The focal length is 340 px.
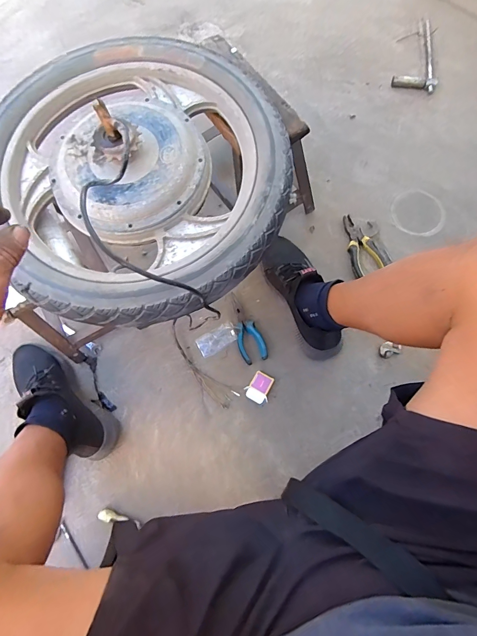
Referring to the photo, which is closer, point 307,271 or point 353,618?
point 353,618

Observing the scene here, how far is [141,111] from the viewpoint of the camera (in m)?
0.49

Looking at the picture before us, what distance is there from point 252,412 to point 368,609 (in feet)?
1.39

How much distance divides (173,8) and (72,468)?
46.92 inches

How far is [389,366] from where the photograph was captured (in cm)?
71.7

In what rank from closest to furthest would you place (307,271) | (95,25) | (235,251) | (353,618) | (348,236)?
(353,618), (235,251), (307,271), (348,236), (95,25)

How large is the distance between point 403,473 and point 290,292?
38.1cm

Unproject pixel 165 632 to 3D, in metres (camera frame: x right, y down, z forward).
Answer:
(-0.065, 0.282, 0.308)

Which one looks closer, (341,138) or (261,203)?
(261,203)

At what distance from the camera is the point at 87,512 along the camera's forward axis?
676 millimetres

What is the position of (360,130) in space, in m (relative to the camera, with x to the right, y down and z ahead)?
(0.302, -0.461, 0.846)

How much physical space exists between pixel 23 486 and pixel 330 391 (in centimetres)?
54.3

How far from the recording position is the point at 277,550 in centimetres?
39.0

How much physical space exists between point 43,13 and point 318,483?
1.38 metres

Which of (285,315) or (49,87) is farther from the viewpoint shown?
(285,315)

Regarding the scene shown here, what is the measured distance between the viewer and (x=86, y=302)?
0.43 meters

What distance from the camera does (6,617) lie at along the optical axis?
0.813ft

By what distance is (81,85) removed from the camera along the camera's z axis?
0.53 meters

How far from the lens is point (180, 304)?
0.44 metres

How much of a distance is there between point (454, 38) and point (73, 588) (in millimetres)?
1265

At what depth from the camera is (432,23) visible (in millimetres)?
864

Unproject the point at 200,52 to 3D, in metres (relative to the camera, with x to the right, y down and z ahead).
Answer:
(-0.057, -0.405, 0.523)

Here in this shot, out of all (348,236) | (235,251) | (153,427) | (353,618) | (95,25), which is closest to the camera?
(353,618)
